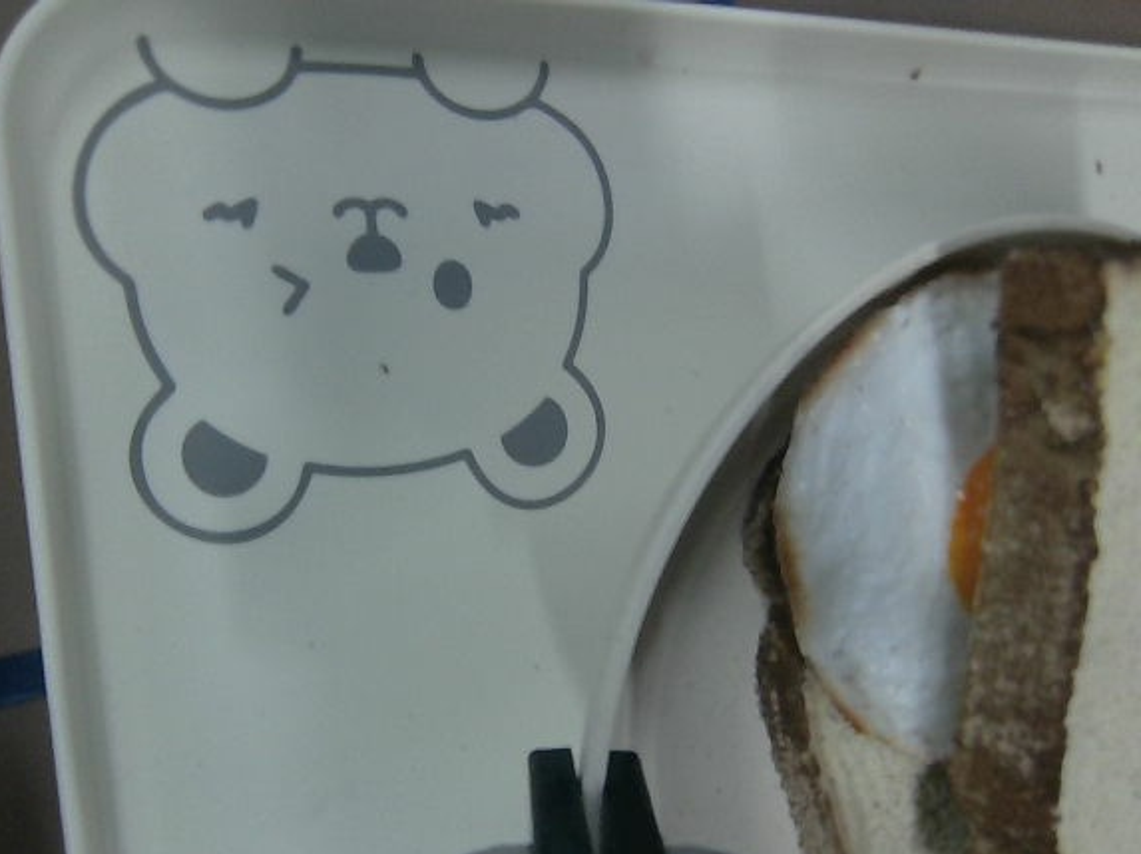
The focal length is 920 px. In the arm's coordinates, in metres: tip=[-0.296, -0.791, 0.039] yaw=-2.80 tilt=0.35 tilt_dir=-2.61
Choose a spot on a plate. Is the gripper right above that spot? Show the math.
Plate: pixel (693, 536)
Where the gripper would land: (496, 734)
Offset right in the image: about 0.032 m
Offset up in the image: about 0.046 m
Image right, in the arm's axes = (cos(yaw), sin(yaw)) = (cos(-2.80), sin(-2.80)) = (-0.942, -0.335)
Image up, in the arm's axes = (-sin(yaw), cos(yaw)) = (0.335, -0.942)
Move = offset right * image right + offset up * image up = 0.032 * (-0.942, -0.335) + 0.046 * (0.335, -0.942) = (-0.015, -0.054) m
Target = tip + move = (-0.296, -0.791) + (-0.015, -0.054) = (-0.311, -0.845) m
Distance to move = sqrt((-0.015)^2 + (-0.054)^2) = 0.056 m
Lined up (within 0.02 m)? 0.056 >= 0.02, so no
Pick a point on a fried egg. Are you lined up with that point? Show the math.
Fried egg: pixel (871, 536)
Where the gripper would land: (496, 734)
Offset right in the image: about 0.055 m
Offset up in the image: about 0.046 m
Image right, in the arm's axes = (cos(yaw), sin(yaw)) = (cos(-2.80), sin(-2.80)) = (-0.942, -0.335)
Image up, in the arm's axes = (-sin(yaw), cos(yaw)) = (0.335, -0.942)
Move = offset right * image right + offset up * image up = 0.055 * (-0.942, -0.335) + 0.046 * (0.335, -0.942) = (-0.036, -0.062) m
Target = tip + move = (-0.296, -0.791) + (-0.036, -0.062) = (-0.332, -0.853) m
Distance to move = sqrt((-0.036)^2 + (-0.062)^2) = 0.072 m
Lined up (within 0.02 m)? 0.072 >= 0.02, so no
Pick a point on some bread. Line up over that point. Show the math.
Bread: pixel (1042, 598)
Where the gripper would land: (496, 734)
Offset right in the image: about 0.073 m
Offset up in the image: about 0.038 m
Image right, in the arm's axes = (cos(yaw), sin(yaw)) = (cos(-2.80), sin(-2.80)) = (-0.942, -0.335)
Image up, in the arm's axes = (-sin(yaw), cos(yaw)) = (0.335, -0.942)
Move = offset right * image right + offset up * image up = 0.073 * (-0.942, -0.335) + 0.038 * (0.335, -0.942) = (-0.056, -0.060) m
Target = tip + move = (-0.296, -0.791) + (-0.056, -0.060) = (-0.352, -0.851) m
Distance to move = sqrt((-0.056)^2 + (-0.060)^2) = 0.082 m
Already lined up (within 0.02 m)? 0.082 >= 0.02, so no
